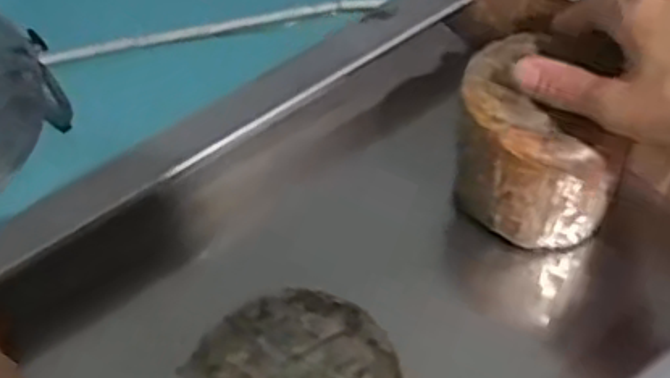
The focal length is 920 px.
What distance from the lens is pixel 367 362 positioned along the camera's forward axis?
0.399 metres

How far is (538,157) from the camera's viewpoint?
0.478 meters

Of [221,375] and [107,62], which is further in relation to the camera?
[107,62]

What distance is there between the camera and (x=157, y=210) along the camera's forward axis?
581mm

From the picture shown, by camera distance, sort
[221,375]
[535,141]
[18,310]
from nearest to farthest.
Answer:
[221,375], [535,141], [18,310]

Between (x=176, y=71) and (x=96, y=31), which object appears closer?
(x=176, y=71)

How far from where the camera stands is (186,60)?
2.019 metres

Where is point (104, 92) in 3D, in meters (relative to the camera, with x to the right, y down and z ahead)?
(-0.498, -0.207, 1.952)

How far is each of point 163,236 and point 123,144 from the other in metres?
1.427

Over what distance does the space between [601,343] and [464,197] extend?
0.374ft

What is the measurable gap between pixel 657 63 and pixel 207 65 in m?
1.667

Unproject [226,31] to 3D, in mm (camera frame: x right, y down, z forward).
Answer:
(-243, -353, 2033)

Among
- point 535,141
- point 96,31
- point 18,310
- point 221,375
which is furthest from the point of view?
point 96,31

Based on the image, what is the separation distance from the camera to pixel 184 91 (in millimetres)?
2024

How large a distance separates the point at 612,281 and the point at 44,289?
0.344m

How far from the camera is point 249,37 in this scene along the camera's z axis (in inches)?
79.76

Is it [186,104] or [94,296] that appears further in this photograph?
[186,104]

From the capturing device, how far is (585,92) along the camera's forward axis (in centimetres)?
46.8

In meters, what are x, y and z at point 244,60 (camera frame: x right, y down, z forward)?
(-0.203, -0.288, 2.036)

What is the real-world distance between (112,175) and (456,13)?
253mm

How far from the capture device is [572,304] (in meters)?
0.541

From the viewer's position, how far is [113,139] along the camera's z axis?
6.395ft
